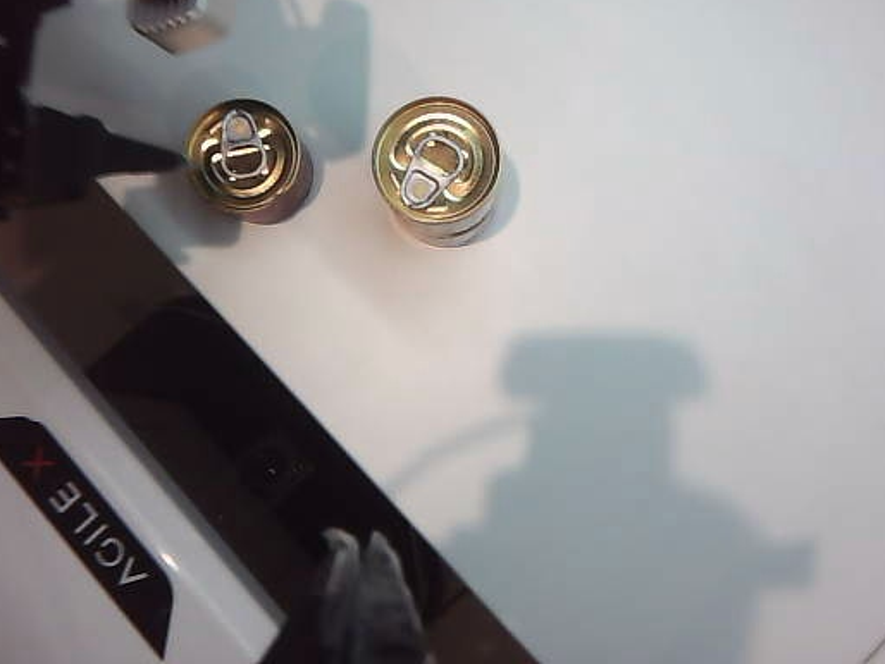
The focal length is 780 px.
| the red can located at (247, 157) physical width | 6.3 cm |
